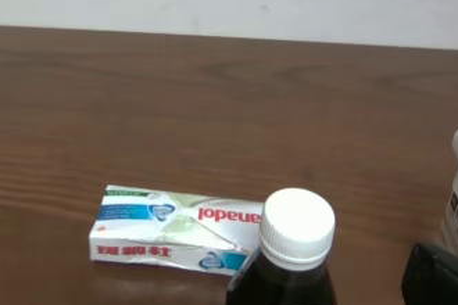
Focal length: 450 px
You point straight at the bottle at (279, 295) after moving 43 mm to the right and 84 mm down.
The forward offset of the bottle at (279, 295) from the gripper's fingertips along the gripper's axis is 67 mm.
